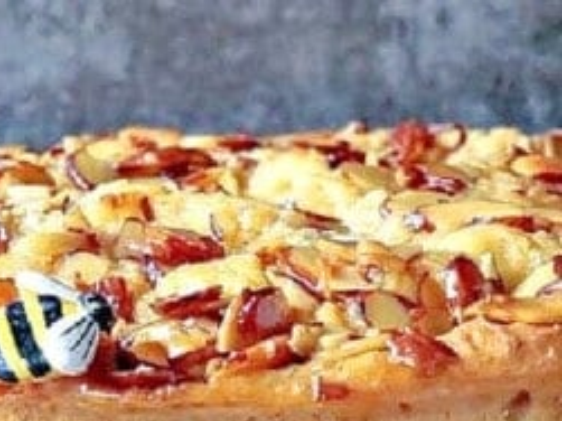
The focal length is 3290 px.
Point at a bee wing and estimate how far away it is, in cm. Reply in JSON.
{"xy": [72, 343], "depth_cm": 65.6}
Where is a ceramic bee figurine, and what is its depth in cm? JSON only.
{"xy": [43, 330], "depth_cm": 65.8}
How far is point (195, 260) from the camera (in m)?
0.720
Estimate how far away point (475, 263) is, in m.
0.703
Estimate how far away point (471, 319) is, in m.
0.675
